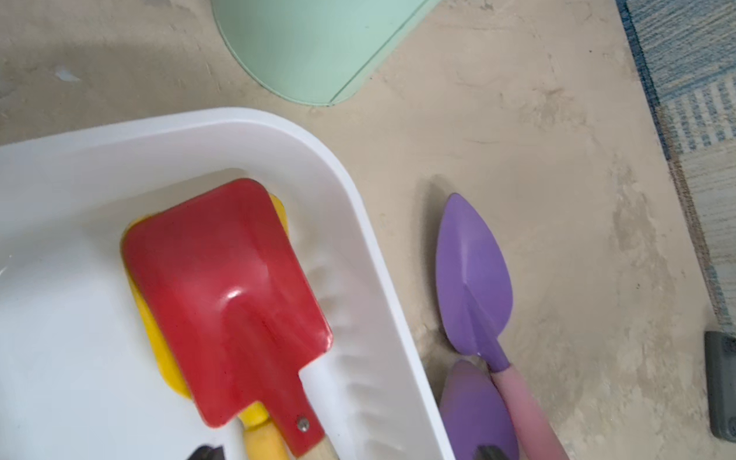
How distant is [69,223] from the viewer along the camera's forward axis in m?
0.158

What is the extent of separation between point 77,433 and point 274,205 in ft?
0.390

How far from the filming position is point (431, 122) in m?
0.295

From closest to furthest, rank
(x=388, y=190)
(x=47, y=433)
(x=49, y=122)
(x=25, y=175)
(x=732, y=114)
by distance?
1. (x=25, y=175)
2. (x=47, y=433)
3. (x=49, y=122)
4. (x=388, y=190)
5. (x=732, y=114)

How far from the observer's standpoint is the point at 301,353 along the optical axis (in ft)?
0.597

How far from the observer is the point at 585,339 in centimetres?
34.0

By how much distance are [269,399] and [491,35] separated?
333mm

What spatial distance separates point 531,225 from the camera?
332 millimetres

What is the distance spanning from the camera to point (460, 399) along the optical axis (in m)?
0.236

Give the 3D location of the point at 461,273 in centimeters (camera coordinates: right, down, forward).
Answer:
(6.3, 2.9, 27.3)

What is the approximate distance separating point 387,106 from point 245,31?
0.106 m

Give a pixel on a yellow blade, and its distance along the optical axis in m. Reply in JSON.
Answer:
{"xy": [163, 357], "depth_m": 0.164}

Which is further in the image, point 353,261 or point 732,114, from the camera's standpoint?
point 732,114

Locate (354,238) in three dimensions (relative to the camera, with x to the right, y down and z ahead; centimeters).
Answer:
(-0.7, 0.4, 17.7)

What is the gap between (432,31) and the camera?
1.037 ft

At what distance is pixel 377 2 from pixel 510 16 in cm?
26.5

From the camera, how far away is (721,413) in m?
0.415

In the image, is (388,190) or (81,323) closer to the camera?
(81,323)
